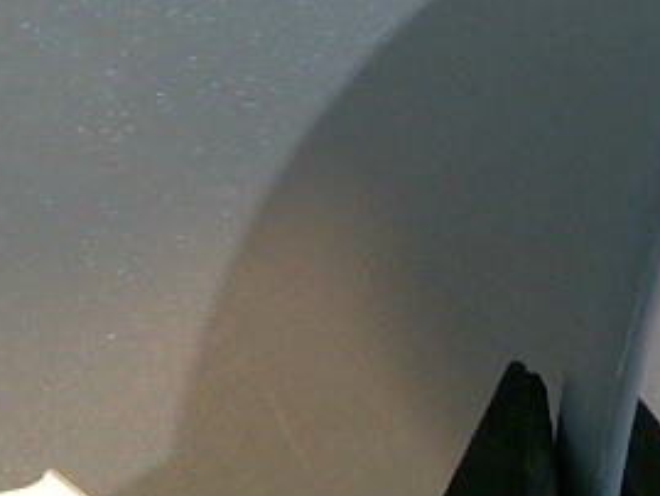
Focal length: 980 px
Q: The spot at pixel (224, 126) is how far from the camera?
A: 13.3 cm.
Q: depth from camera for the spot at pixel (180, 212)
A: 13.4 cm.
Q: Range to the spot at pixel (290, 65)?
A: 13.4 cm.
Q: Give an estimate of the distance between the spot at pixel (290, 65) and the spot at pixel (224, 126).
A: 1.2 cm.
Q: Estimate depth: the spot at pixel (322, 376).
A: 14.4 cm.
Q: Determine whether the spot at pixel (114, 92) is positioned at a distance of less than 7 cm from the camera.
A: No.
